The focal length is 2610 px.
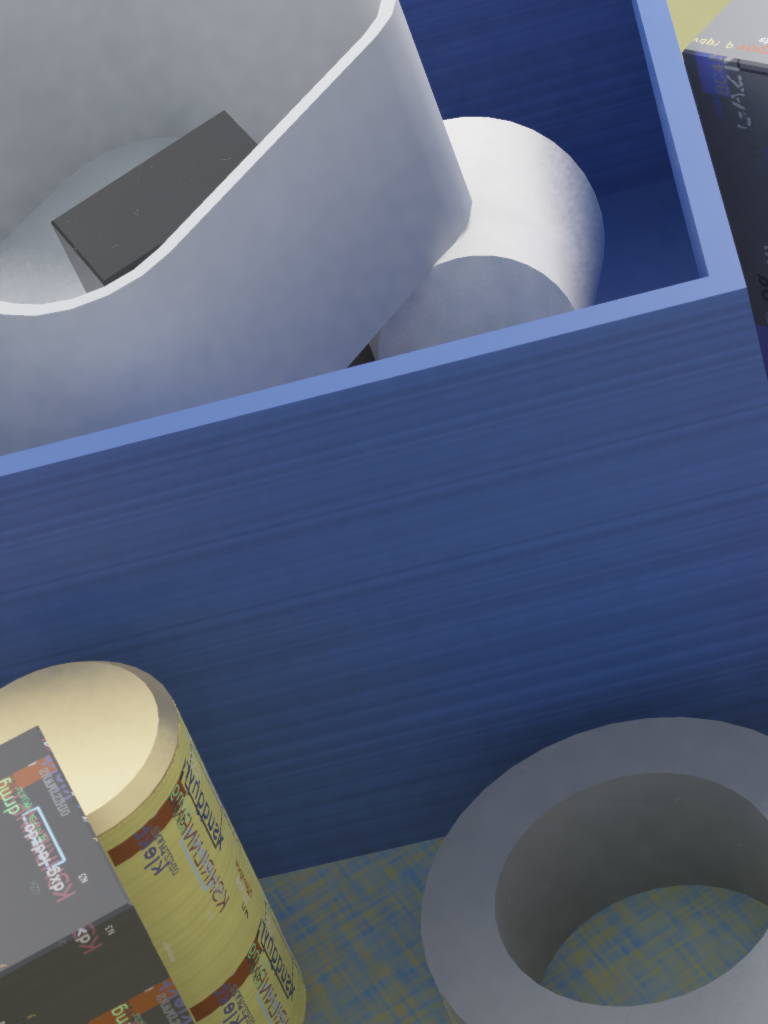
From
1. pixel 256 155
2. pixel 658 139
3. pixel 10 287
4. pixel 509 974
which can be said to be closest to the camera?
pixel 509 974

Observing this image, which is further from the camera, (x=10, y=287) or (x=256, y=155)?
(x=10, y=287)

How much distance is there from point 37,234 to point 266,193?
16.9cm

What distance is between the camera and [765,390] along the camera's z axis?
0.663 m

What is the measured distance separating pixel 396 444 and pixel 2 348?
0.379ft

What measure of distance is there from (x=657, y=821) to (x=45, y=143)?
1.058 feet

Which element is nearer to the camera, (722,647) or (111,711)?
(111,711)

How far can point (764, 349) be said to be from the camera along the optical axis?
802 millimetres

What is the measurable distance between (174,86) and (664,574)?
265 millimetres

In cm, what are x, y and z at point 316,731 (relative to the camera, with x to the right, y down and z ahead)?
(-1.9, 6.2, 73.5)

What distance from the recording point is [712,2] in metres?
2.340

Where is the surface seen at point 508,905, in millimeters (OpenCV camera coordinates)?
(33, 105, 693)

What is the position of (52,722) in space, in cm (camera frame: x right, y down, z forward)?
(-8.5, 5.4, 66.6)

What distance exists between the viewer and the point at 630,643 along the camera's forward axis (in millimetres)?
719

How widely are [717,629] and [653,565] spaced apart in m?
0.032

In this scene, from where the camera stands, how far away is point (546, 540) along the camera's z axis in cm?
69.2

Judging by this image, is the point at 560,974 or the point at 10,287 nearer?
the point at 560,974

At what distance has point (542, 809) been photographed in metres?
0.699

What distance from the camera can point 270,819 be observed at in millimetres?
757

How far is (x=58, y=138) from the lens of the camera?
875 millimetres

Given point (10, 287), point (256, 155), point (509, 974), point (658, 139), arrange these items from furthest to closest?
point (658, 139) → point (10, 287) → point (256, 155) → point (509, 974)

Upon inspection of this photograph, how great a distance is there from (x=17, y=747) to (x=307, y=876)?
0.196 metres

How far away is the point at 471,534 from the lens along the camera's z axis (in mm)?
689
